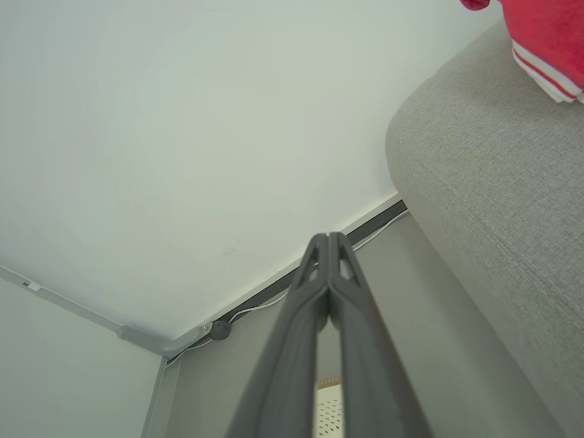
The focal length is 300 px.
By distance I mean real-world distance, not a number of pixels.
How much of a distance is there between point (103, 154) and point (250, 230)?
0.344 meters

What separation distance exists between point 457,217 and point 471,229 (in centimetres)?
2.2

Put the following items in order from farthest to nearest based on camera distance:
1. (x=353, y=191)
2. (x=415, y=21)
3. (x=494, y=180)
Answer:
(x=353, y=191)
(x=415, y=21)
(x=494, y=180)

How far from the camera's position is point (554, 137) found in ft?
0.720

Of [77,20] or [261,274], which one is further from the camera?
[261,274]

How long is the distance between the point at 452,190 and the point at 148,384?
0.995 meters

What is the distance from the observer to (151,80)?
1.774ft

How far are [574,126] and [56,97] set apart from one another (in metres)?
0.731

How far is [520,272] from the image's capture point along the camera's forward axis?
210 mm

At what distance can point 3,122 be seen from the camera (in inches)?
22.36

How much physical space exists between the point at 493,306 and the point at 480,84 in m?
0.245

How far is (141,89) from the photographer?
21.64 inches

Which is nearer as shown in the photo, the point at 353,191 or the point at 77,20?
the point at 77,20

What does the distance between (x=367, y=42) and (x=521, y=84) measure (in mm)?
299

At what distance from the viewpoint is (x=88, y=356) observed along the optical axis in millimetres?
831

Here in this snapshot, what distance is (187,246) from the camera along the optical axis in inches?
30.82

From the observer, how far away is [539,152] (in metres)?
0.224

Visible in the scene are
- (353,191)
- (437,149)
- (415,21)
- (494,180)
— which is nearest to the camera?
(494,180)

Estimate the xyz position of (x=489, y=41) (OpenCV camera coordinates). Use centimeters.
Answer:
(25.5, -23.1, 35.9)

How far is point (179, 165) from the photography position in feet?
2.133

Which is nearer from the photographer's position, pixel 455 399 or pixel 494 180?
pixel 494 180

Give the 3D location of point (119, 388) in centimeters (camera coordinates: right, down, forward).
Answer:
(-46.6, 46.1, 84.6)

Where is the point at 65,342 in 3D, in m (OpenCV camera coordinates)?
(-0.580, 0.318, 0.807)
